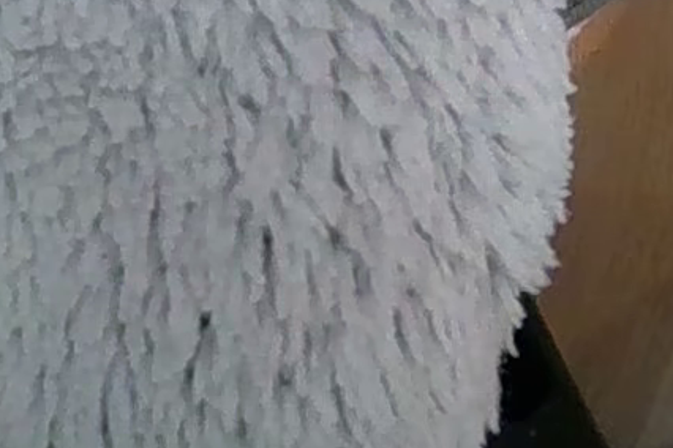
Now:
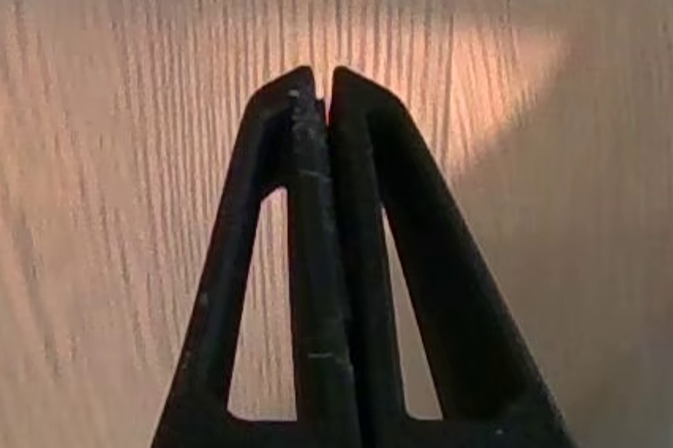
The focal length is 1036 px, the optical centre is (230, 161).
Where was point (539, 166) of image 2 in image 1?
[579, 122]
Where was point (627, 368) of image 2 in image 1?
[622, 334]
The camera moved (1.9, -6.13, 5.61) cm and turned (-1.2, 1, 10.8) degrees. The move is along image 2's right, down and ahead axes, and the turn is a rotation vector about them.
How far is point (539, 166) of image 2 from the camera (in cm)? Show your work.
In image 1: (579, 122)
Lens distortion: small
With the camera's turn undone = (579, 122) rotated by (1.2, -1, -10.8) degrees = (544, 38)
Shift in y = 38 − 166 = -128 px
Pixels from centre = 38 − 161 = -123 px
Depth = (focal length × move down − pixels from centre × move ahead) / shift = (1036 × (-6.13) − (-123) × 5.61) / (-128) = (-6350.68 − (-690.03)) / (-128) = -5660.65 / (-128) = 44.2 cm
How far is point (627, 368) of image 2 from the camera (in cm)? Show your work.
In image 1: (622, 334)
Lens distortion: small
With the camera's turn undone = (622, 334) rotated by (1.2, -1, -10.8) degrees = (624, 237)
Shift in y = 237 − 368 = -131 px
Pixels from centre = 237 − 161 = 76 px
Depth = (focal length × move down − pixels from centre × move ahead) / shift = (1036 × (-6.13) − 76 × 5.61) / (-131) = (-6350.68 − 426.36) / (-131) = -6777.04 / (-131) = 51.7 cm
